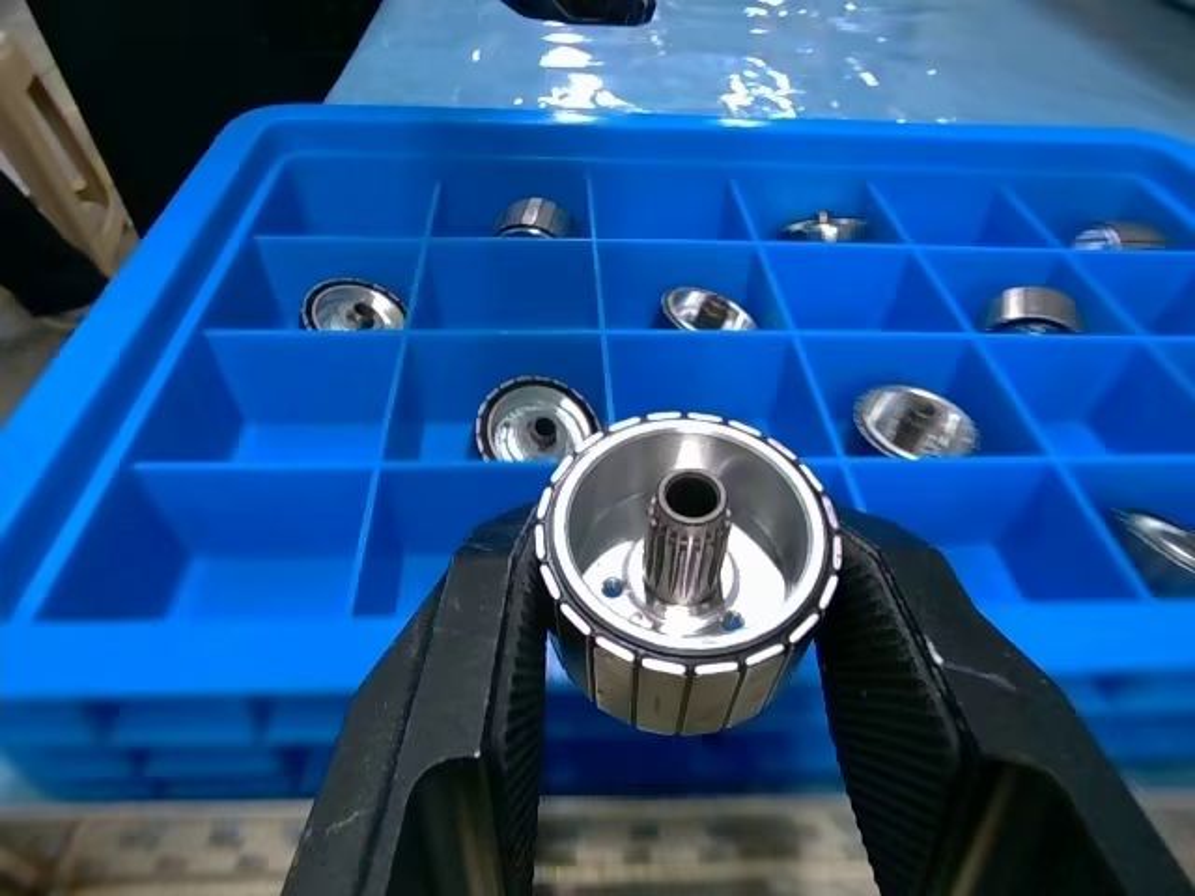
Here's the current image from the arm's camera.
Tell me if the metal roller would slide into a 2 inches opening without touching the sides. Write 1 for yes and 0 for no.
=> 1
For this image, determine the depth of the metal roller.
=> about 3.2 inches
